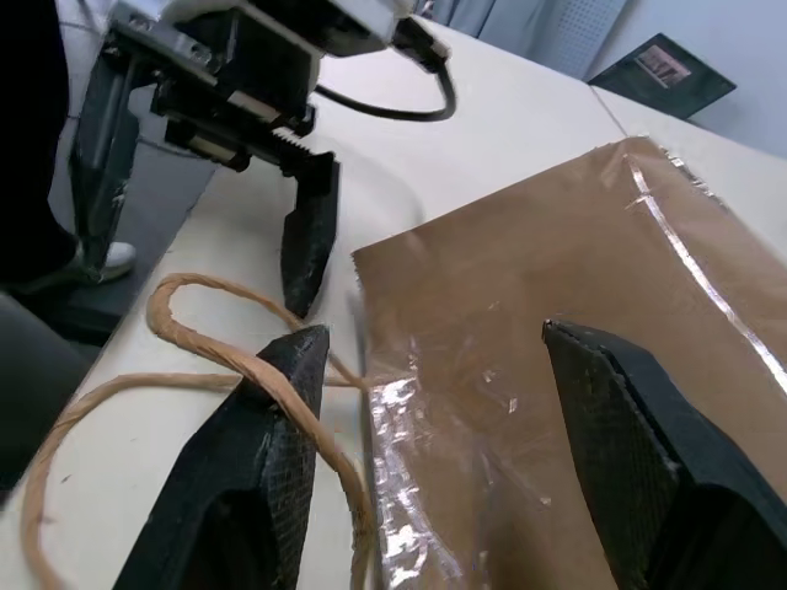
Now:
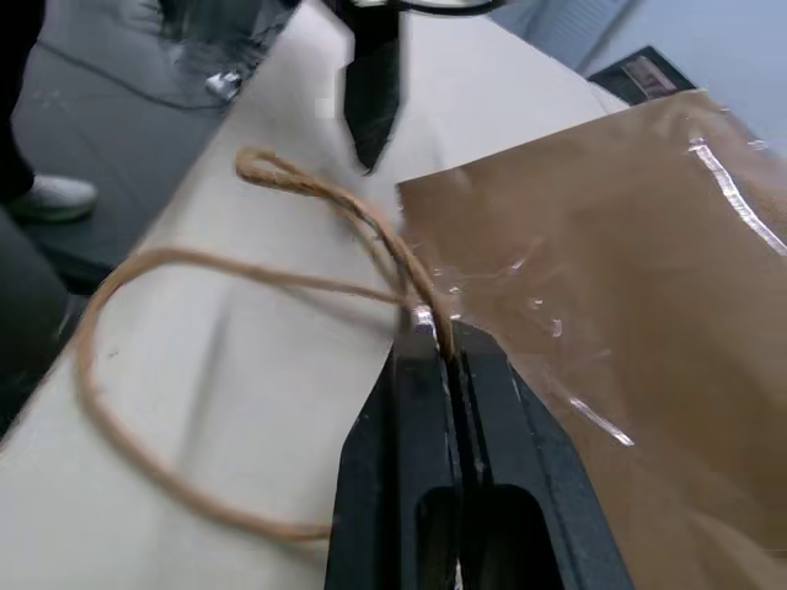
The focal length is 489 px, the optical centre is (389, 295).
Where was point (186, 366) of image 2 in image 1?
[134, 494]
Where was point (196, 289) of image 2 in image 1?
[149, 409]
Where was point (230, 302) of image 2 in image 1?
[182, 418]
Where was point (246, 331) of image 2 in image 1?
hidden
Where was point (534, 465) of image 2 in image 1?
on the gripper
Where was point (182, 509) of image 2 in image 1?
out of view
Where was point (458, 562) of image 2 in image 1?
on the gripper
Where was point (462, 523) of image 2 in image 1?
on the gripper
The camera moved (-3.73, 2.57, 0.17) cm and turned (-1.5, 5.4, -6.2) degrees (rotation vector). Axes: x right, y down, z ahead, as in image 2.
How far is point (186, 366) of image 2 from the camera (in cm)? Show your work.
Same point in image 1: (134, 494)
Lens distortion: small
Corrected for the turn = (134, 494) rotated by (1.5, -5.4, 6.2) degrees = (54, 458)
Shift in x = 54 - 186 = -132 px
Pixels from centre = 54 - 389 = -335 px
Depth = (focal length × move right - pixels from centre × move ahead) / shift = (489 × (-3.73) - (-335) × 0.17) / (-132) = (-1823.97 - (-56.95)) / (-132) = -1767.02 / (-132) = 13.4 cm
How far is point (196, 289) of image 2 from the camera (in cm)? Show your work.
Same point in image 1: (149, 409)
Lens distortion: small
Corrected for the turn = (149, 409) rotated by (1.5, -5.4, 6.2) degrees = (79, 371)
Shift in x = 79 - 196 = -117 px
Pixels from centre = 79 - 389 = -310 px
Depth = (focal length × move right - pixels from centre × move ahead) / shift = (489 × (-3.73) - (-310) × 0.17) / (-117) = (-1823.97 - (-52.7)) / (-117) = -1771.27 / (-117) = 15.1 cm
